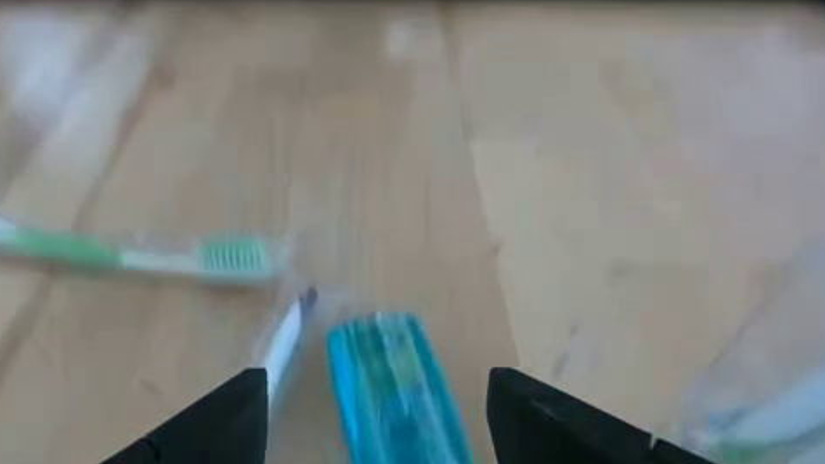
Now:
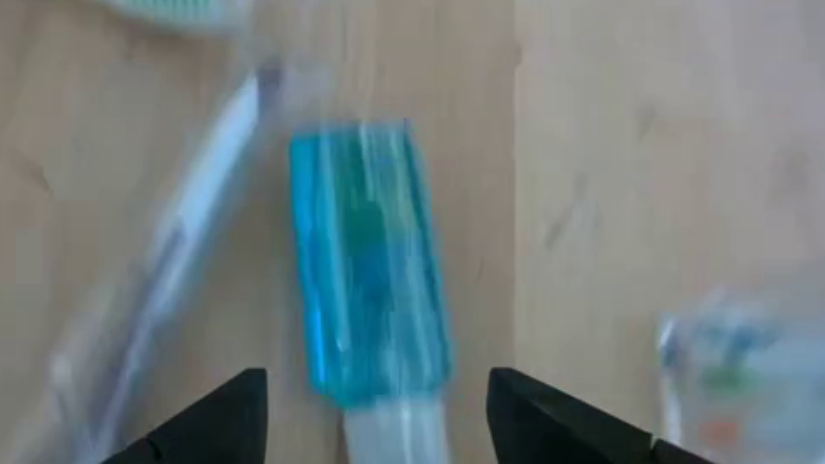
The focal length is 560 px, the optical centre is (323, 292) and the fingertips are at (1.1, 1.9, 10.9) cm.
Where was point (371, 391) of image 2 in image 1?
out of view
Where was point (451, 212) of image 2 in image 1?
[465, 379]
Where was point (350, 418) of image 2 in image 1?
out of view
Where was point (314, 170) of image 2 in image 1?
[346, 348]
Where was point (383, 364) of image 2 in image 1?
out of view
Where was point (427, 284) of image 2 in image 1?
[442, 411]
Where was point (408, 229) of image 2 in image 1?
[420, 373]
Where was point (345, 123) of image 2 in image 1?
[365, 315]
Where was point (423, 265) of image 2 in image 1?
[436, 398]
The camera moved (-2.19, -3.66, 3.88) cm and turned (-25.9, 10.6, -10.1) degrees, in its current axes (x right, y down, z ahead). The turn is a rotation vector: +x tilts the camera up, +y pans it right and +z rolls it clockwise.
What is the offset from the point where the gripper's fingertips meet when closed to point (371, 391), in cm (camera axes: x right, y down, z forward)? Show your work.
Match in image 1: out of view, so can't triangulate
Depth ~ 12.2 cm
Right of the camera = (x - centre x) * depth / focal length = (371 - 323) * 12.2 / 560 = 1.0 cm
Down from the camera = (y - centre y) * depth / focal length = (391 - 292) * 12.2 / 560 = 2.2 cm
From the fingertips = (right, down, depth) - fingertips = (1.0, 2.2, 12.2) - (1.1, 1.9, 10.9) = (-0.1, 0.3, 1.3) cm
Between the fingers? maybe
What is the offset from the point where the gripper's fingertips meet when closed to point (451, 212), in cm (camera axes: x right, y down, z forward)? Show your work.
Match in image 1: (465, 379)
Lens distortion: small
With the camera's turn undone = (465, 379) rotated by (25.9, -10.6, 10.1) degrees = (365, 137)
Disparity in x = 365 - 451 = -86 px
Pixels from centre = 365 - 323 = 42 px
Depth = (focal length * move right - pixels from centre * move ahead) / disparity = (560 * (-2.19) - 42 * 3.88) / (-86) = (-1226.4 - 162.96) / (-86) = -1389.36 / (-86) = 16.2 cm
Right of the camera = (x - centre x) * depth / focal length = (451 - 323) * 16.2 / 560 = 3.7 cm
Down from the camera = (y - centre y) * depth / focal length = (212 - 292) * 16.2 / 560 = -2.3 cm
From the fingertips = (right, down, depth) - fingertips = (3.7, -2.3, 16.2) - (1.1, 1.9, 10.9) = (2.6, -4.2, 5.3) cm
Between the fingers? no
